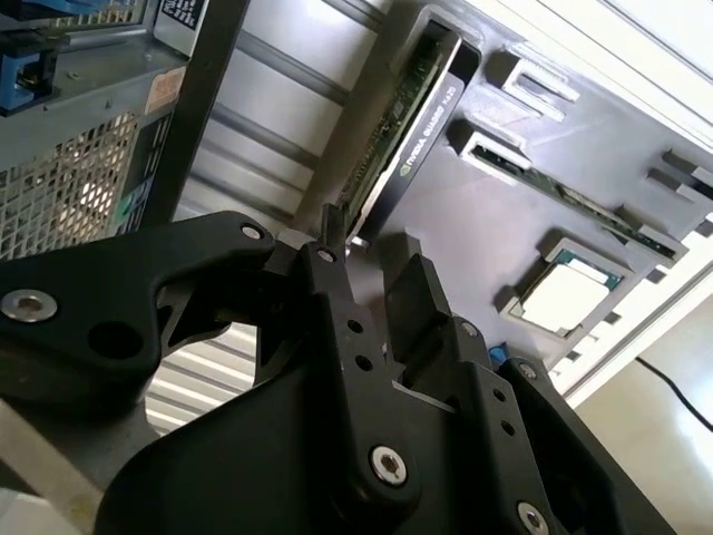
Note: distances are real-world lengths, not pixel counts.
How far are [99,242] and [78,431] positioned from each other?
0.111 feet

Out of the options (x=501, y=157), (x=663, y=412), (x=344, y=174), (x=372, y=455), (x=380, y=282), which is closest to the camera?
(x=372, y=455)

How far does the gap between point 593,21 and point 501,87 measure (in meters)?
0.060

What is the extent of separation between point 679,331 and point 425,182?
150.0 cm

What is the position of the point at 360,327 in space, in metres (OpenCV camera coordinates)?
(0.001, 0.012, 0.090)

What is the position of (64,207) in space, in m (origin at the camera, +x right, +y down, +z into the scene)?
(-0.100, -0.020, 0.150)

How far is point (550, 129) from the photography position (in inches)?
9.18

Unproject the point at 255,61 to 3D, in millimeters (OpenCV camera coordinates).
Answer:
(-51, -104, 223)

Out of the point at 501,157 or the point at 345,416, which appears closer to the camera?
the point at 345,416

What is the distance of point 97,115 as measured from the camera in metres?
0.141

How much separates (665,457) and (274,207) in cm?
206.6

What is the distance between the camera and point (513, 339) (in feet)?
1.008

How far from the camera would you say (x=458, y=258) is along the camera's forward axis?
274 mm

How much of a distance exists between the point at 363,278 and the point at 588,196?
0.141m

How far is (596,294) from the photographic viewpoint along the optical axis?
270mm

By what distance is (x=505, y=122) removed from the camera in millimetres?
231

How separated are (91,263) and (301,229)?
19.5 centimetres

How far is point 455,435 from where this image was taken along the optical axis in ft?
0.274

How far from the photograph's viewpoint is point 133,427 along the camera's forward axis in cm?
6.5

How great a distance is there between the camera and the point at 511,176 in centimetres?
22.0

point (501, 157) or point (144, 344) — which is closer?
point (144, 344)

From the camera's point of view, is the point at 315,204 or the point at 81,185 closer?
the point at 81,185

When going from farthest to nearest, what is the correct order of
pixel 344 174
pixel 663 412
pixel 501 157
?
pixel 663 412
pixel 344 174
pixel 501 157
